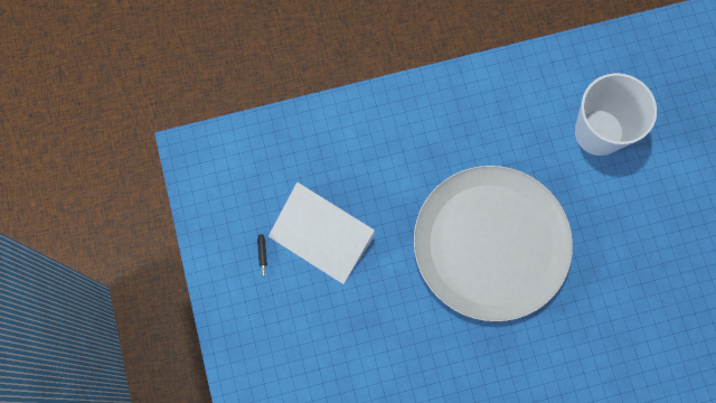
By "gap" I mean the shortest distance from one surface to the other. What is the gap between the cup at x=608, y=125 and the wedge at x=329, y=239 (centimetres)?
About 29 centimetres
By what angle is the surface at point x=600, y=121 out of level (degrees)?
About 0 degrees
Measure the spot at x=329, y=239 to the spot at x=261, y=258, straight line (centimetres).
About 9 centimetres
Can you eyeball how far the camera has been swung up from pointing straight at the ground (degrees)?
About 14 degrees
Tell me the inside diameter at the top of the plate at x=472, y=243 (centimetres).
About 20 centimetres
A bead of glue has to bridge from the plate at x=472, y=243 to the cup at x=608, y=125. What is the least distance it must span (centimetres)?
About 8 centimetres
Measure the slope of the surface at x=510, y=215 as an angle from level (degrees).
About 0 degrees
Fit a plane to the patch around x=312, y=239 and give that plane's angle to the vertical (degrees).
About 61 degrees
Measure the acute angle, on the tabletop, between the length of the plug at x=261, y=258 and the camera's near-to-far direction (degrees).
About 4 degrees
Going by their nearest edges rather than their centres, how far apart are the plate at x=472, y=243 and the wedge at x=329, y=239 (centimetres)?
About 5 centimetres
